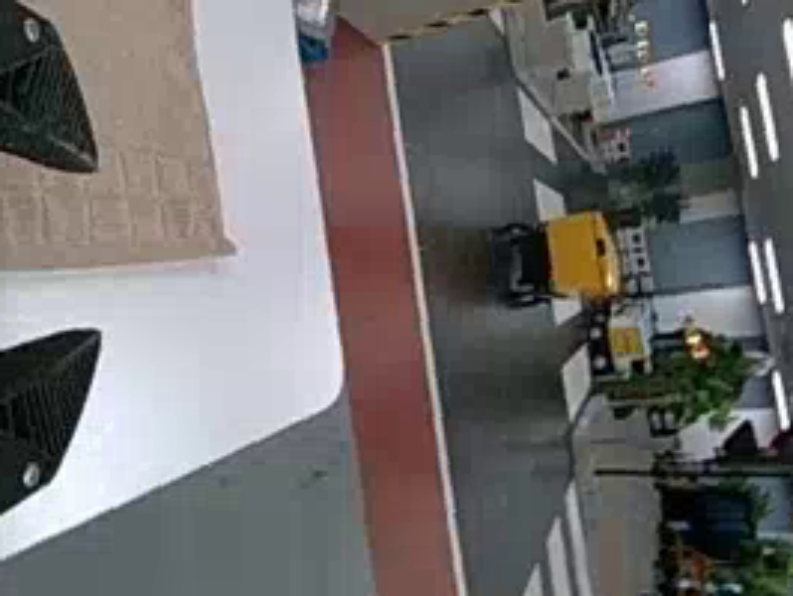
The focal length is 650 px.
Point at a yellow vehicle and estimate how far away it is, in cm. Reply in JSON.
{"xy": [555, 257], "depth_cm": 450.7}
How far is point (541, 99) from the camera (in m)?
7.391
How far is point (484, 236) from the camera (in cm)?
438.4
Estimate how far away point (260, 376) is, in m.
0.469
